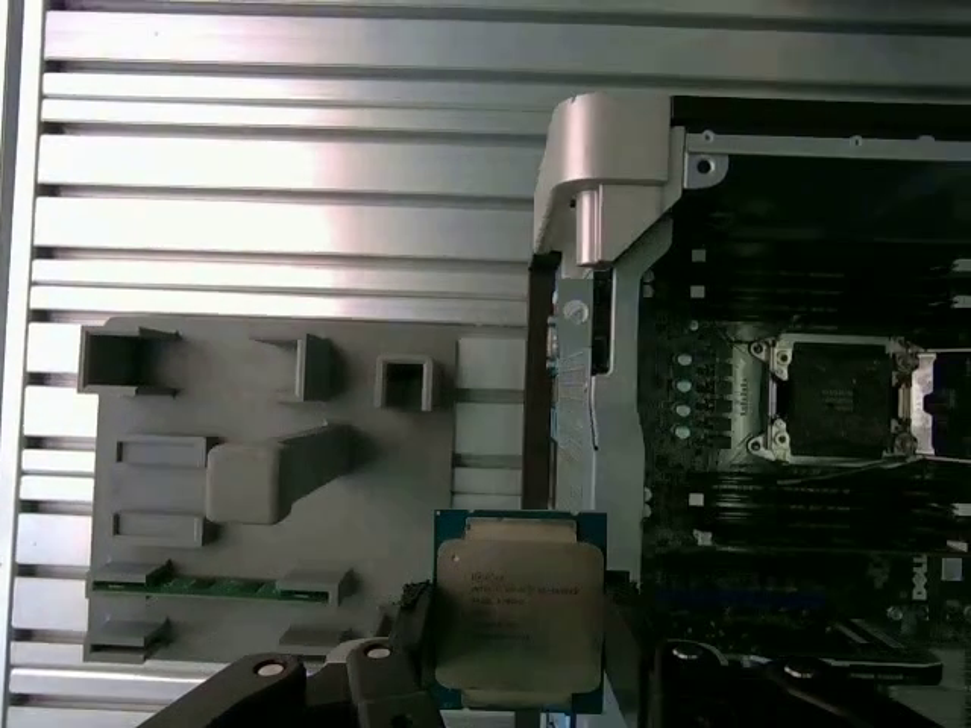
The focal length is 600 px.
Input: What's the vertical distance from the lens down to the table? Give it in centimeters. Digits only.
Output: 36.6
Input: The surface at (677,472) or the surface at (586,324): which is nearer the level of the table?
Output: surface at (677,472)
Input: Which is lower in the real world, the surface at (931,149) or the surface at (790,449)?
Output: surface at (790,449)
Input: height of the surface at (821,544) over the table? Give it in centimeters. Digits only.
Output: 1.6
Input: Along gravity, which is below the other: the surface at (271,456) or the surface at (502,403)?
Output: surface at (502,403)
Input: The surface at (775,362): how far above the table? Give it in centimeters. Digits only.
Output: 1.8
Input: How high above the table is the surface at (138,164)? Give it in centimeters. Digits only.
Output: 0.0
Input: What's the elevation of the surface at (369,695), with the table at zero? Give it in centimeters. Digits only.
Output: 27.2
